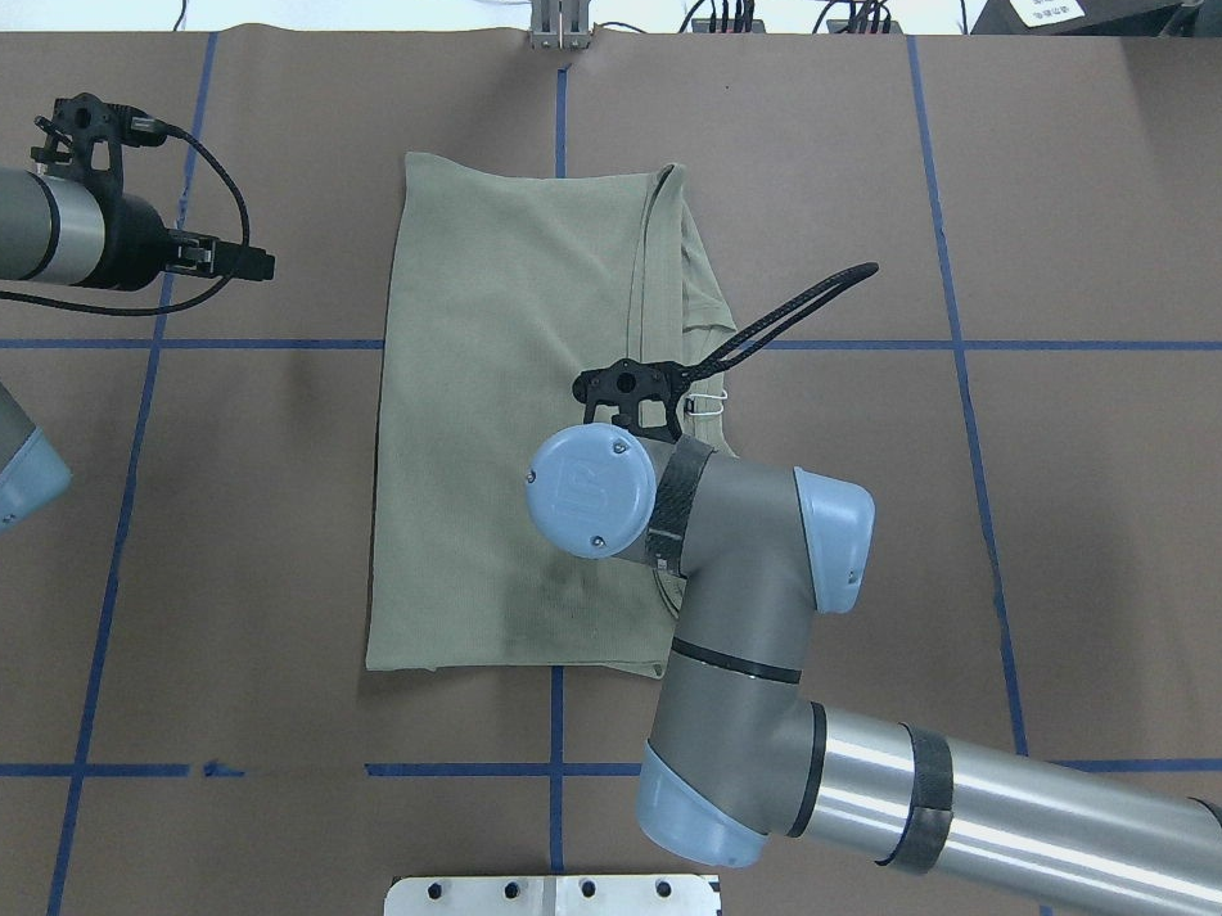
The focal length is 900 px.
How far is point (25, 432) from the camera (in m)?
0.617
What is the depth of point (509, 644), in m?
0.781
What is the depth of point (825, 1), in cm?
118.4
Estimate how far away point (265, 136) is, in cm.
98.1
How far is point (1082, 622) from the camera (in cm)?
80.3
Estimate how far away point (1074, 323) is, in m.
0.909
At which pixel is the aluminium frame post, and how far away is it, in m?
(559, 19), 0.991 m
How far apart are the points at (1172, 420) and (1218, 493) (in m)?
0.080
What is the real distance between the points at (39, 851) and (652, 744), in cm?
55.3
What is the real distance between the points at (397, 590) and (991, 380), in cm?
60.7
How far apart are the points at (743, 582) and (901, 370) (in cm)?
48.6
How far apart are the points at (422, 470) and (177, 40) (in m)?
0.615
